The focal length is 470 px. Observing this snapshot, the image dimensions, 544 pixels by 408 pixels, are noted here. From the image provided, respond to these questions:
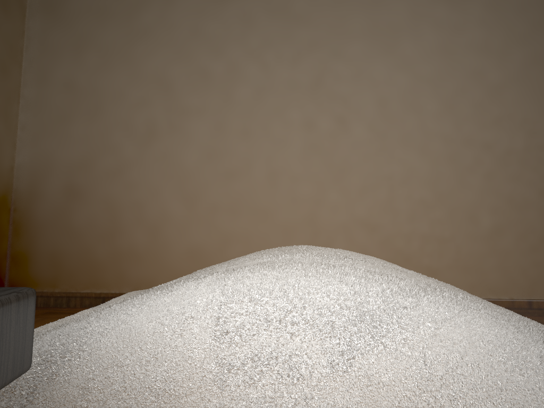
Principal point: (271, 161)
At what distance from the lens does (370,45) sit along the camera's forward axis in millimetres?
3190

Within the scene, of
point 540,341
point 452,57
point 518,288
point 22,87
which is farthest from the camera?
point 22,87

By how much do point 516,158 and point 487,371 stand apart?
303 cm

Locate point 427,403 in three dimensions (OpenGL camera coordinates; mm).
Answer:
(109, -170, -330)

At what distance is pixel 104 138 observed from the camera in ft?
10.7

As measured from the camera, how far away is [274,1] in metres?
3.29

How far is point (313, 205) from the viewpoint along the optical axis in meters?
3.08

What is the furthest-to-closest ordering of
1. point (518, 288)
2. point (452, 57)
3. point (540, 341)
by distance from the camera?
1. point (452, 57)
2. point (518, 288)
3. point (540, 341)

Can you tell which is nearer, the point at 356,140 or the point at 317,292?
the point at 317,292

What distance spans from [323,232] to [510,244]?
1.17 m

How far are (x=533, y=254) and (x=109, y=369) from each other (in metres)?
3.13

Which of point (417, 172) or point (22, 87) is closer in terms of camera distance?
point (417, 172)

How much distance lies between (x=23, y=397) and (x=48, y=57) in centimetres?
346

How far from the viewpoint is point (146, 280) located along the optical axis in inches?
122

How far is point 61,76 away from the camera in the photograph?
3.35m

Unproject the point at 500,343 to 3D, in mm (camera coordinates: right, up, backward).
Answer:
(173, -138, -355)

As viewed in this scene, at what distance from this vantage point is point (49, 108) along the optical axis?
333 cm

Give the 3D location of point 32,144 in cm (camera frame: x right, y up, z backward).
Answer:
(-169, 12, -330)

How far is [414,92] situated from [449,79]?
0.79ft

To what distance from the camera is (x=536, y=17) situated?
3117mm

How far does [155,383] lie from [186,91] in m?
3.02

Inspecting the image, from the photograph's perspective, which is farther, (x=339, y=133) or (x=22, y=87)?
(x=22, y=87)

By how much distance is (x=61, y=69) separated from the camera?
3358mm
